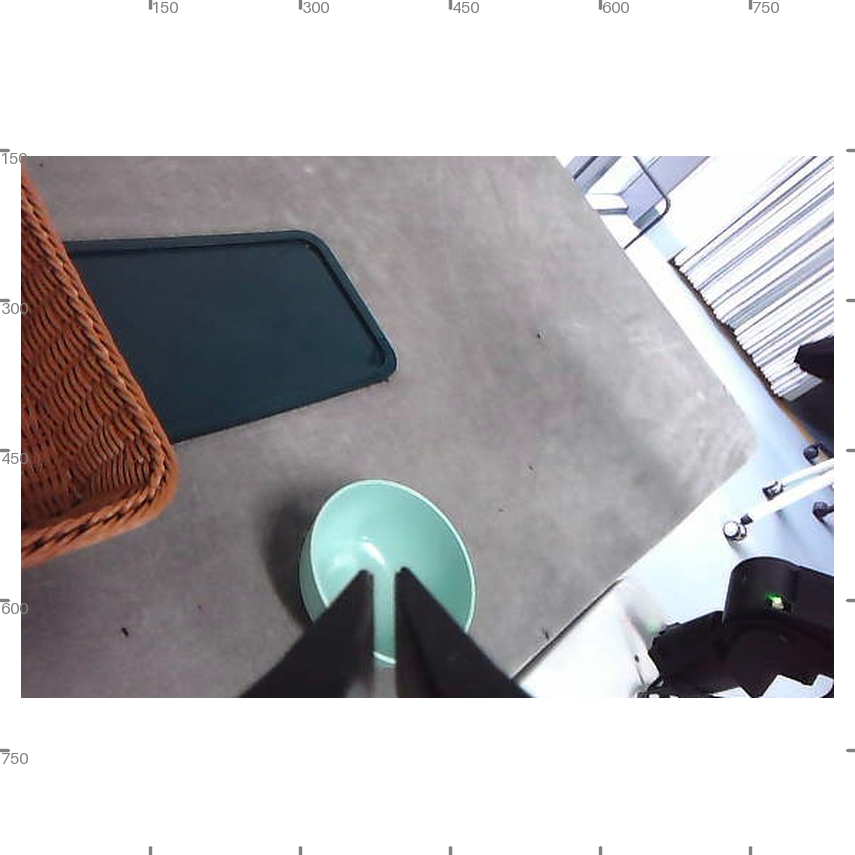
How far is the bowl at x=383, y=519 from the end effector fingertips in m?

0.333 meters

